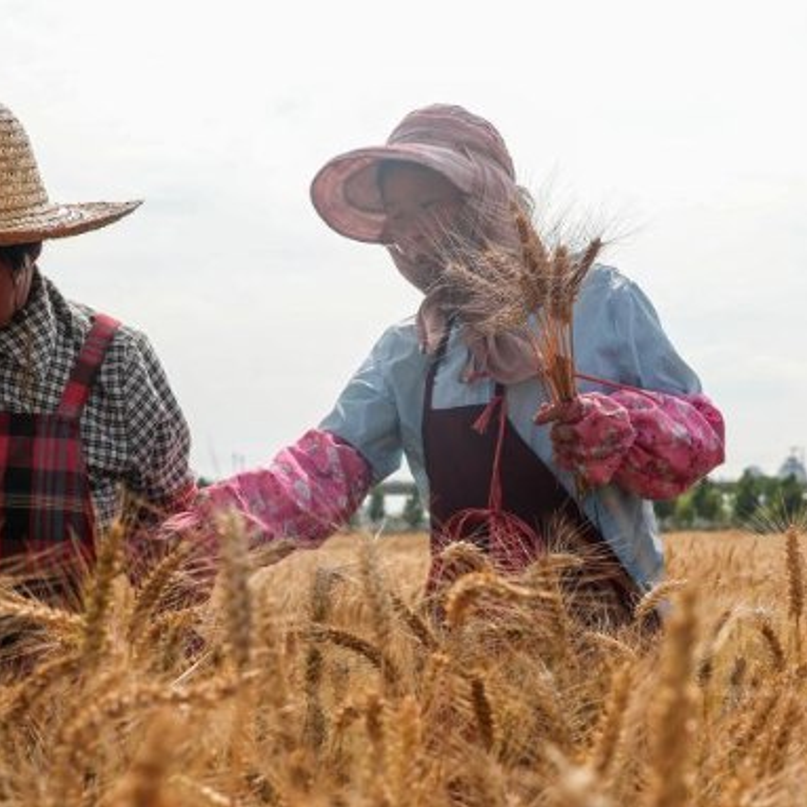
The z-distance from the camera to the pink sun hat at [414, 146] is 221 centimetres.
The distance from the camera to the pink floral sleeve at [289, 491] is 219 centimetres.
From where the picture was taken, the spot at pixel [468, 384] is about 234 centimetres away.
